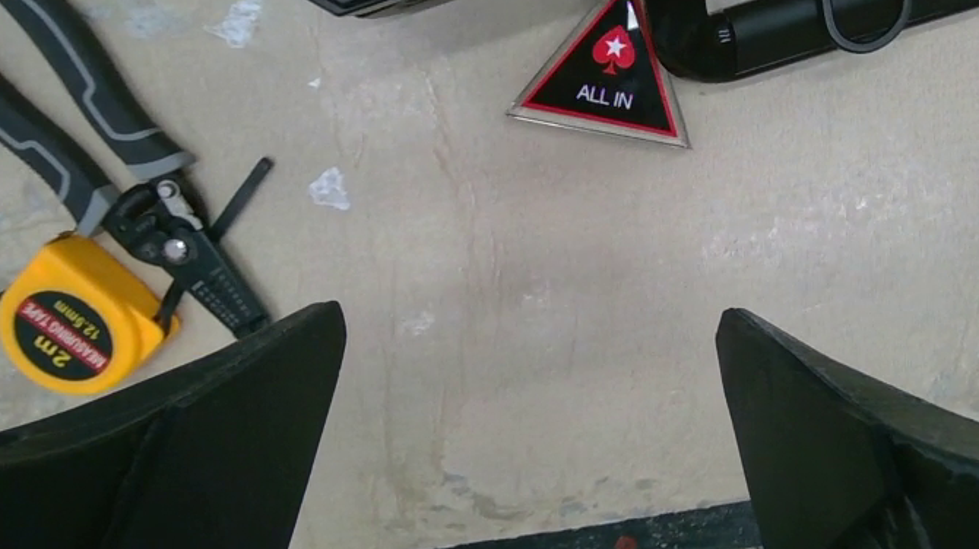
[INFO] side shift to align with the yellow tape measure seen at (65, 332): left 19.1 cm
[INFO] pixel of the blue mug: no blue mug in this image
